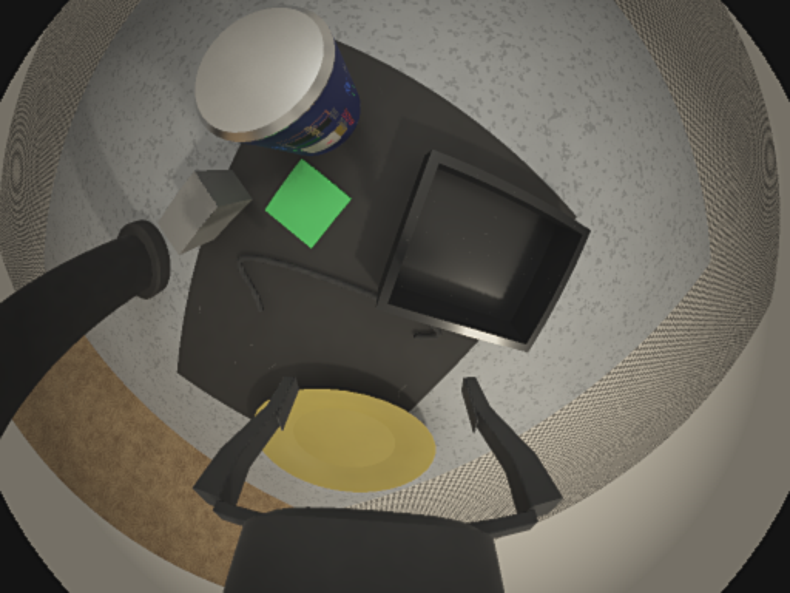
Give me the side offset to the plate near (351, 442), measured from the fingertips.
left: 0.049 m
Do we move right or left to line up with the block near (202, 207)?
left
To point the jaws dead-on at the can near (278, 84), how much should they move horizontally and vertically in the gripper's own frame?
left: 0.040 m, up: 0.151 m
